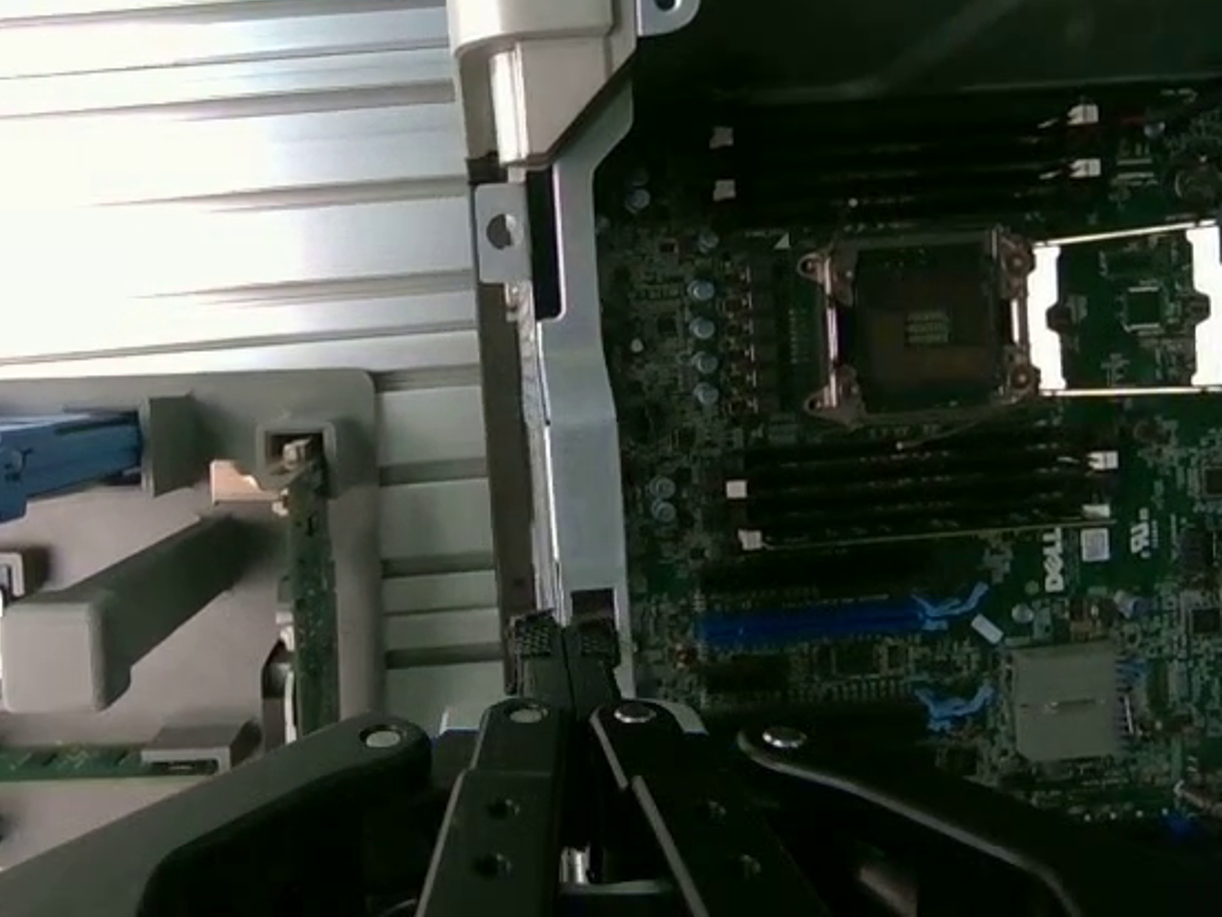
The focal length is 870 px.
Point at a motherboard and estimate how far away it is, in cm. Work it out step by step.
Pixel: (915, 352)
Edges: (909, 102), (909, 743)
Apparent size = 743 - 102 = 641 px
Physical size ~ 26.0 cm
Distance = focal length * physical size / apparent size = 870 * 26.0 / 641 = 35.3 cm
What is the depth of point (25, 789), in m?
0.366
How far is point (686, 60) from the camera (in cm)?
28.8
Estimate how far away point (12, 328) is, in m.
0.367
